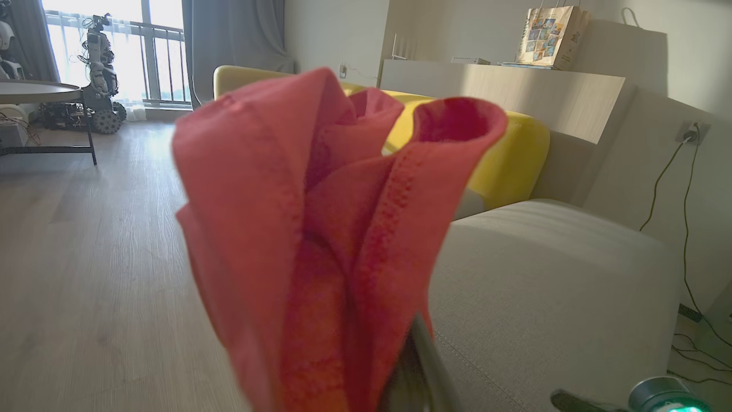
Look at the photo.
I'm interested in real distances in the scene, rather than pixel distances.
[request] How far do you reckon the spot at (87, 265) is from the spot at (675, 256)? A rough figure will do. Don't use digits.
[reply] one thousand nine hundred sixty-three millimetres
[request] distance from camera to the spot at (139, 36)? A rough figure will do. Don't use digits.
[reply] two thousand seven hundred thirty-three millimetres
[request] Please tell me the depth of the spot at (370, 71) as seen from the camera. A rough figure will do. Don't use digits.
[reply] two thousand one hundred eighty-eight millimetres
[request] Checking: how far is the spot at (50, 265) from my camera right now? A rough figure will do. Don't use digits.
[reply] eight hundred eighty-seven millimetres
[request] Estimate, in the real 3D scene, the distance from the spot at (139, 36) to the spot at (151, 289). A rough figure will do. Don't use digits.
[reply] three thousand one hundred eleven millimetres
